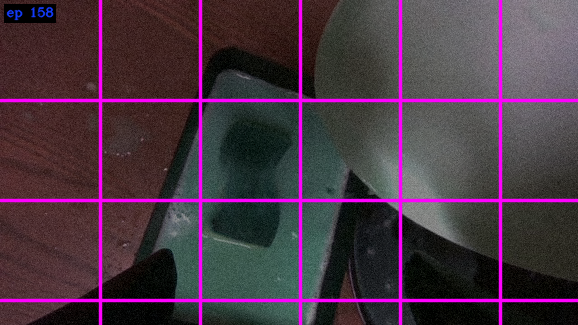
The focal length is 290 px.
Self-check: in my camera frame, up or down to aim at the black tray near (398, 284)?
Down.
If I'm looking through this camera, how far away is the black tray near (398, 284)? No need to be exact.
Around 332 mm.
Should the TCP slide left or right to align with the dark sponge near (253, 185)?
Left.
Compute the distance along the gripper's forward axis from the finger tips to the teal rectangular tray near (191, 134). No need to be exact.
Around 209 mm.
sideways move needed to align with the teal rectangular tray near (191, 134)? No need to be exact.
Left by 101 mm.
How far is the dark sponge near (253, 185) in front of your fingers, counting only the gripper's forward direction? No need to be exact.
Around 193 mm.
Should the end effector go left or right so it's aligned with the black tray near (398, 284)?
Right.
